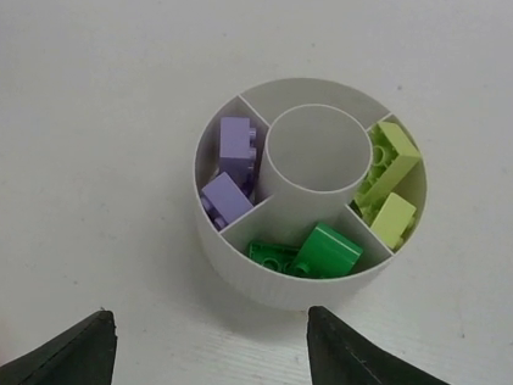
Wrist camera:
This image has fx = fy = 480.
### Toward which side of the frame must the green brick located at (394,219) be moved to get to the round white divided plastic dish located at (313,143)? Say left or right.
left

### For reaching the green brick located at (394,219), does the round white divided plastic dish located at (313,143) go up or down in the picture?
down

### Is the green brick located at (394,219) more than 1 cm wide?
yep

